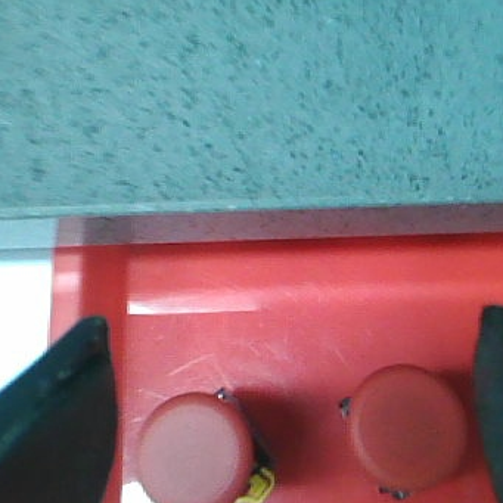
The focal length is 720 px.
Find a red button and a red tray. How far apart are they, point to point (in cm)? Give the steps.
Red button: pixel (195, 443), depth ~ 23.3 cm
Red tray: pixel (283, 325), depth ~ 31.8 cm
Gap across the image ~ 3.3 cm
Depth gap = 31.8 - 23.3 = 8.5 cm
Distance = sqrt(gap across the image**2 + depth gap**2) = sqrt(3.3**2 + 8.5**2) = 9.1 cm
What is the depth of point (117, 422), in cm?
11.2
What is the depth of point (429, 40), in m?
0.259
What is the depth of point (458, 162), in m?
0.244
